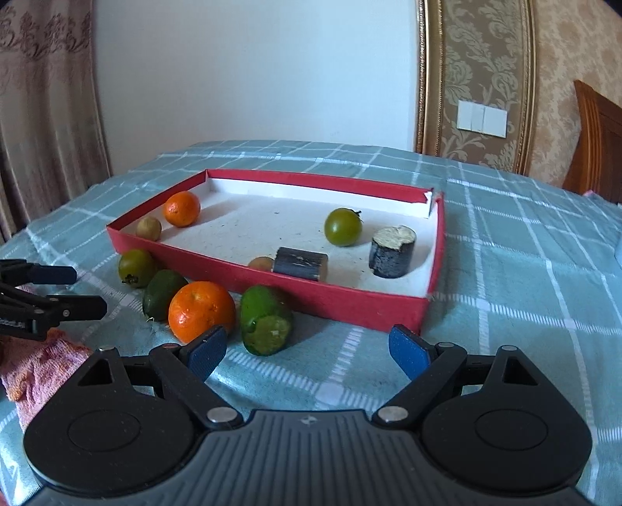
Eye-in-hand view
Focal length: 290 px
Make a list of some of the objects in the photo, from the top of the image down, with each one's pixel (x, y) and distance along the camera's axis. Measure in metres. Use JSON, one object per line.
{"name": "white light switch", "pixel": [465, 108], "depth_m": 0.679}
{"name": "white light switch", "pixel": [478, 113], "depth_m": 0.677}
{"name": "white light switch", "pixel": [495, 119], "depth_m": 0.673}
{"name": "orange fruit", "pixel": [182, 208], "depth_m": 0.296}
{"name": "red white box", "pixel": [246, 215], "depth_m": 0.328}
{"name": "green tomato", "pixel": [343, 226], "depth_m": 0.253}
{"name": "small brown round fruit", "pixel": [149, 228], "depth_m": 0.274}
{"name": "black cylindrical chunk", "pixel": [392, 250], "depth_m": 0.211}
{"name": "small brown round fruit", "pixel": [264, 263], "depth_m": 0.208}
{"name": "black cylindrical chunk", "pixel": [313, 266], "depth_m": 0.191}
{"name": "green tomato", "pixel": [137, 267], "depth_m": 0.212}
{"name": "orange fruit", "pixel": [198, 306], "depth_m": 0.164}

